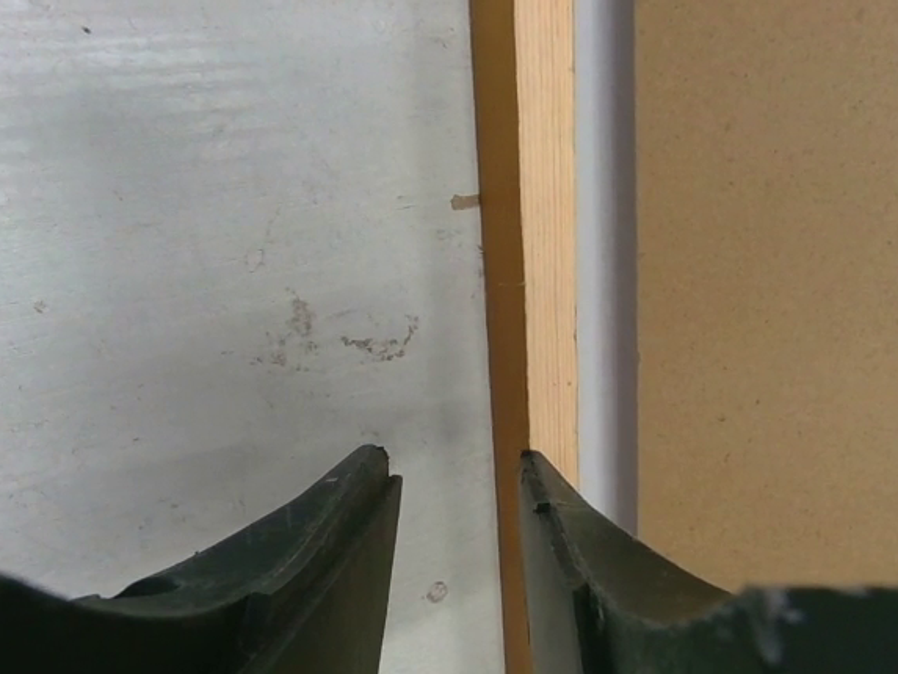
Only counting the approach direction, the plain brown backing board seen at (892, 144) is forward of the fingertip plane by 4.2 inches.
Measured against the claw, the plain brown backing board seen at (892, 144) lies right.
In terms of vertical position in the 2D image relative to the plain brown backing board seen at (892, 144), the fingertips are further down.
